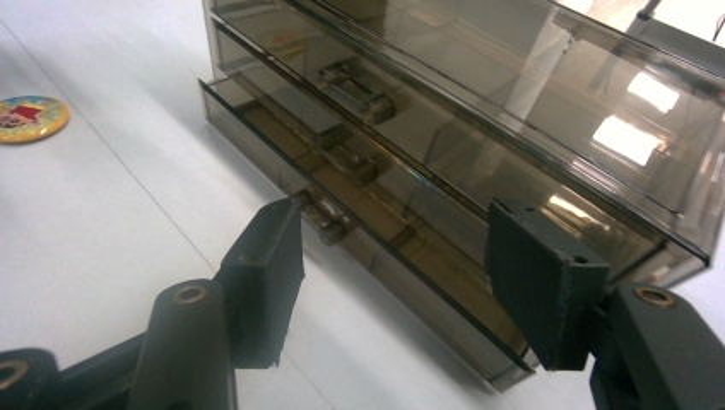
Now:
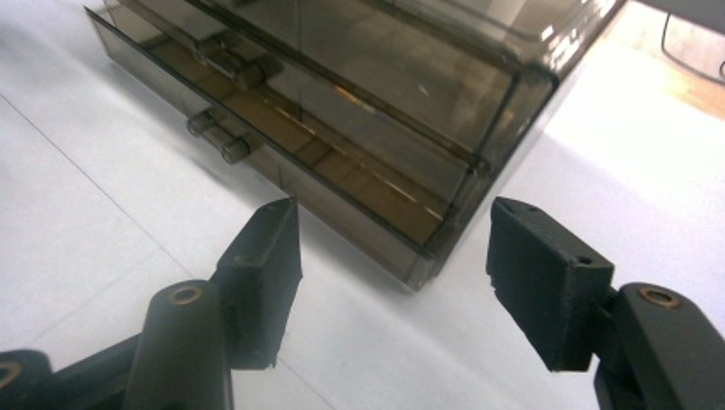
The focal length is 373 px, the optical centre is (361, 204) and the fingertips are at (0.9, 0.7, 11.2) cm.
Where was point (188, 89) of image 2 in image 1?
[288, 165]
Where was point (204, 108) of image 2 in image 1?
[302, 186]
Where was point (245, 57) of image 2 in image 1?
[359, 153]
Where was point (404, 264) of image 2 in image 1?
[487, 362]
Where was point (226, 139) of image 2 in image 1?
[324, 220]
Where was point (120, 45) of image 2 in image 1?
[219, 110]
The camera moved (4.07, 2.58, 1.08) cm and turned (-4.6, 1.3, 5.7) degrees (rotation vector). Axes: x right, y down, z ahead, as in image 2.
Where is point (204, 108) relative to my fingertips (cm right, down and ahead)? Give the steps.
Match in image 1: (302, 186)
Lens distortion: small
Corrected for the turn = (302, 186) rotated by (4.6, -1.3, -5.7) degrees = (290, 162)
Disparity in x = 290 - 204 = 86 px
Pixels from centre = 290 - 361 = -71 px
Depth = (focal length * move right - pixels from centre * move ahead) / disparity = (373 * 4.07 - (-71) * 1.08) / 86 = (1518.11 - (-76.68)) / 86 = 1594.79 / 86 = 18.5 cm
Right of the camera = (x - centre x) * depth / focal length = (204 - 361) * 18.5 / 373 = -7.8 cm
Down from the camera = (y - centre y) * depth / focal length = (108 - 204) * 18.5 / 373 = -4.8 cm
Offset = (right, down, depth) - fingertips = (-7.8, -4.8, 18.5) - (0.9, 0.7, 11.2) = (-8.7, -5.5, 7.3) cm
Between the fingers? no
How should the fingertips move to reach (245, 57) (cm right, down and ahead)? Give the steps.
Match in image 1: (359, 153)
Lens distortion: small
Corrected for the turn = (359, 153) rotated by (4.6, -1.3, -5.7) degrees = (344, 123)
Disparity in x = 344 - 245 = 99 px
Pixels from centre = 344 - 361 = -17 px
Depth = (focal length * move right - pixels from centre * move ahead) / disparity = (373 * 4.07 - (-17) * 1.08) / 99 = (1518.11 - (-18.36)) / 99 = 1536.47 / 99 = 15.5 cm
Right of the camera = (x - centre x) * depth / focal length = (245 - 361) * 15.5 / 373 = -4.8 cm
Down from the camera = (y - centre y) * depth / focal length = (57 - 204) * 15.5 / 373 = -6.1 cm
Offset = (right, down, depth) - fingertips = (-4.8, -6.1, 15.5) - (0.9, 0.7, 11.2) = (-5.7, -6.8, 4.3) cm
Between the fingers? no
